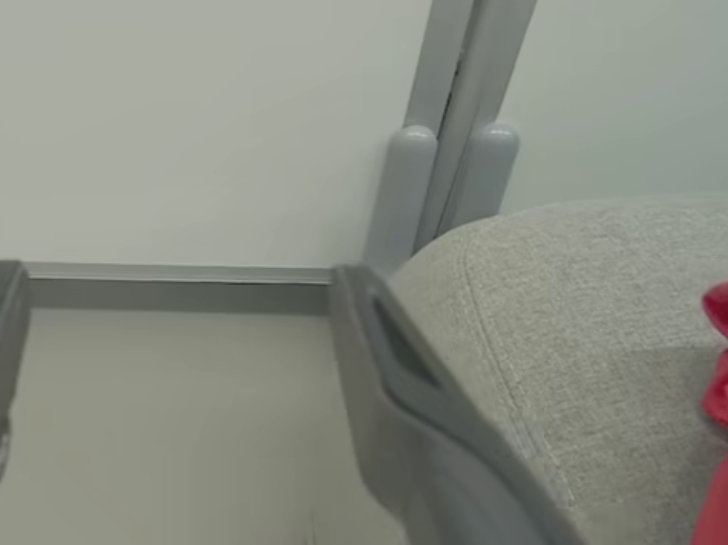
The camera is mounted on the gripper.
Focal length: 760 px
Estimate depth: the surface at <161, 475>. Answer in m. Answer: 0.61
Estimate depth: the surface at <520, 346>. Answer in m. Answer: 0.33
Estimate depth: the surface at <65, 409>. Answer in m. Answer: 0.63
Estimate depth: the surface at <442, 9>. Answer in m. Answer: 0.58
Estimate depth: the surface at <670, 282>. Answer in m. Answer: 0.35
